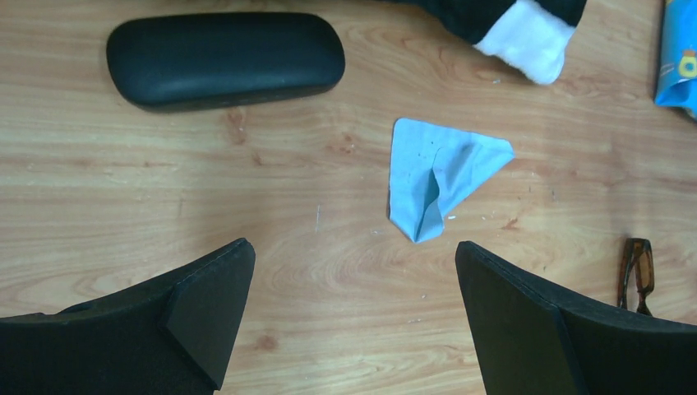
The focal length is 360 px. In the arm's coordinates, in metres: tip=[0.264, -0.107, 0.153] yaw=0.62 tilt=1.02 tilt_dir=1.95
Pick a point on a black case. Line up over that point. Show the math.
Black case: pixel (199, 61)
Going straight down, the gripper lands at: (289, 240)
Error right in the picture ≈ -0.072 m
Error up in the picture ≈ 0.116 m
Picture right, in the arm's axes = (cos(yaw), sin(yaw)) = (cos(0.62), sin(0.62)) = (0.814, 0.581)
Picture up, in the arm's axes = (-sin(yaw), cos(yaw)) = (-0.581, 0.814)
Move = error right · picture right + error up · picture up = -0.072 · (0.814, 0.581) + 0.116 · (-0.581, 0.814) = (-0.126, 0.053) m
Goal = tip + move = (0.264, -0.107) + (-0.126, 0.053) = (0.138, -0.054) m
Distance to move = √((-0.126)² + 0.053²) = 0.137 m
Lined up already (within 0.02 m)? 0.137 ≥ 0.02, so no
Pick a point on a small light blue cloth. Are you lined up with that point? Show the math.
Small light blue cloth: pixel (446, 160)
Going straight down, the gripper lands at: (289, 240)
Error right in the picture ≈ 0.146 m
Error up in the picture ≈ 0.079 m
Picture right, in the arm's axes = (cos(yaw), sin(yaw)) = (cos(0.62), sin(0.62)) = (0.814, 0.581)
Picture up, in the arm's axes = (-sin(yaw), cos(yaw)) = (-0.581, 0.814)
Move = error right · picture right + error up · picture up = 0.146 · (0.814, 0.581) + 0.079 · (-0.581, 0.814) = (0.073, 0.149) m
Goal = tip + move = (0.264, -0.107) + (0.073, 0.149) = (0.337, 0.042) m
Distance to move = √(0.073² + 0.149²) = 0.166 m
Lined up (within 0.02 m)? 0.166 ≥ 0.02, so no
